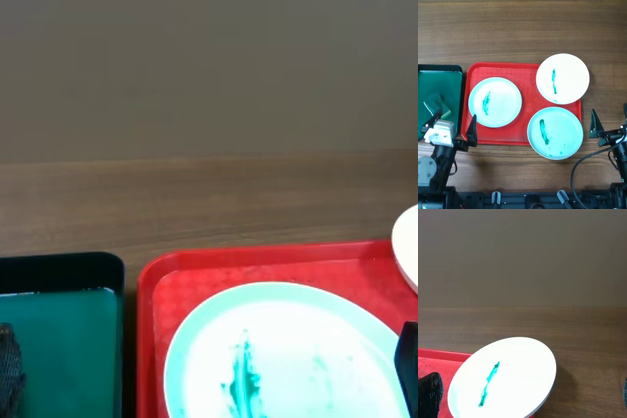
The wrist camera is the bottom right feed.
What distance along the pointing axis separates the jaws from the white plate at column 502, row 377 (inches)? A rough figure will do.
7

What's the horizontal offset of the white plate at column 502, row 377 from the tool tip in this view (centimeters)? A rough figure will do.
5 left

